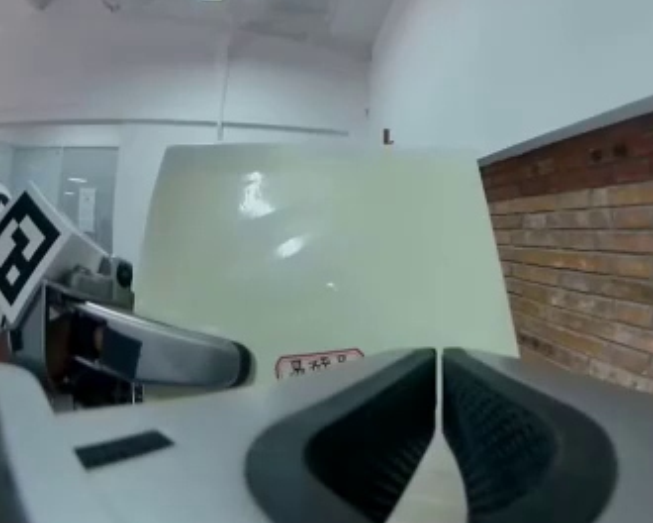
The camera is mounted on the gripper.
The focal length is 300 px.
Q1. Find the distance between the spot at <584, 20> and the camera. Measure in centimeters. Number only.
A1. 34.1

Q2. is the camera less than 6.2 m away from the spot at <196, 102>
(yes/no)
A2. yes

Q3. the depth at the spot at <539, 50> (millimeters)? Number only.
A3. 505

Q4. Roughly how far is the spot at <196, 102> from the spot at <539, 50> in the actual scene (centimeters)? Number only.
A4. 311.2

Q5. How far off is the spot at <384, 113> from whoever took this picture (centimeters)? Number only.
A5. 218.4

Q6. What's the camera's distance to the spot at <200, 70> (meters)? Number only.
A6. 2.753

